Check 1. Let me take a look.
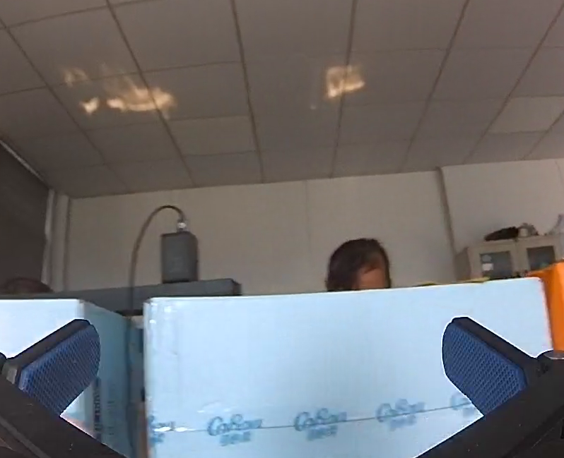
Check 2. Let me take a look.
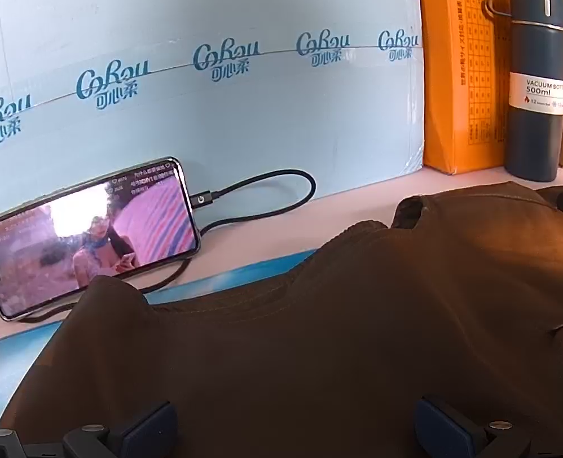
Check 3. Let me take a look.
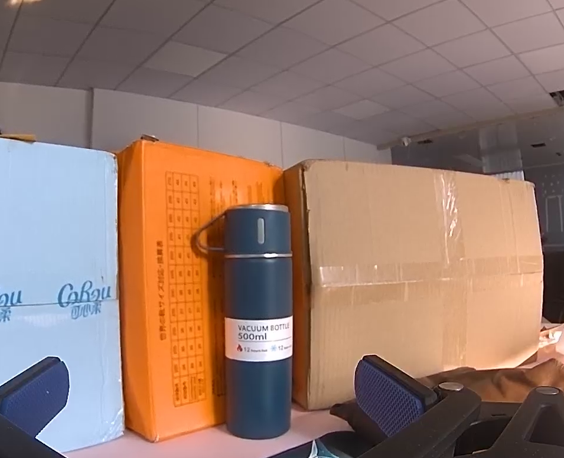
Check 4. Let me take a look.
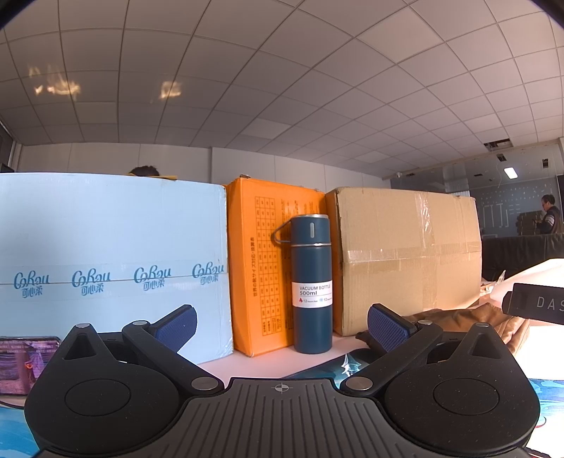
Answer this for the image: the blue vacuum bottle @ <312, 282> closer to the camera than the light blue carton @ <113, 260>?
no
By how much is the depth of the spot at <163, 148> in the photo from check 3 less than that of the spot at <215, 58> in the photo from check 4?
1.51 m
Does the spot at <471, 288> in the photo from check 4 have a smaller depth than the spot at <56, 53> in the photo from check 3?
yes
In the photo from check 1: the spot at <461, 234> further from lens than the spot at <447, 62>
yes
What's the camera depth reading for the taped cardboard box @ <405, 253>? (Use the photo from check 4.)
0.48 m
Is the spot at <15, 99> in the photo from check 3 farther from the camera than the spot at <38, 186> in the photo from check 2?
yes
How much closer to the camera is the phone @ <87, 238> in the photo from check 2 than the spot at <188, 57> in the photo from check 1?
2.51 m
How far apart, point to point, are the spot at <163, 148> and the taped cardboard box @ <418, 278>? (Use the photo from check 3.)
0.32 m
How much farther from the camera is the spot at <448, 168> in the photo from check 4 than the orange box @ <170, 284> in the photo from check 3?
4.31 m
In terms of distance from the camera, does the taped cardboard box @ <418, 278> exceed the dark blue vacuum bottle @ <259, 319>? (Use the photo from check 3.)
yes
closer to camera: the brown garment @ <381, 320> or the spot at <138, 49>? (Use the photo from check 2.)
the brown garment @ <381, 320>
